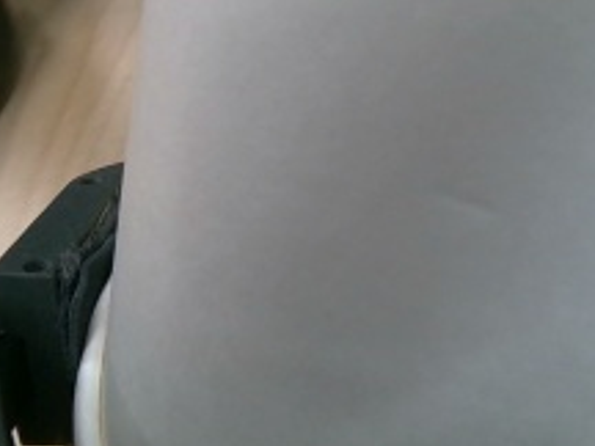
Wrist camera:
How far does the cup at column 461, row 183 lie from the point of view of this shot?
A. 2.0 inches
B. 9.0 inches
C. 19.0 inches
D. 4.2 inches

A. 2.0 inches

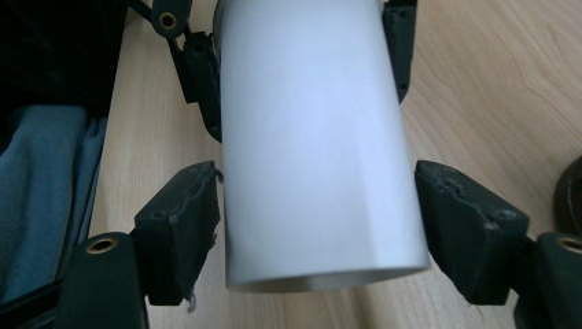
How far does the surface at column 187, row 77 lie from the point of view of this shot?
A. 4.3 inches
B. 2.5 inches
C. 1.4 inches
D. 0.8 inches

A. 4.3 inches

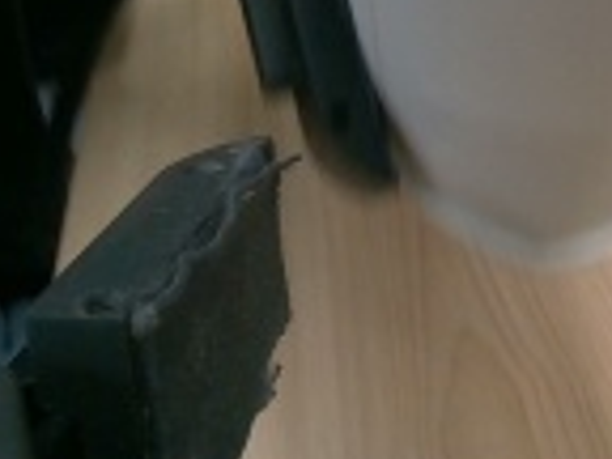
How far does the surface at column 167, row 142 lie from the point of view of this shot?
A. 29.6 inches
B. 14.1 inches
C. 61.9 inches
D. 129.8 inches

B. 14.1 inches

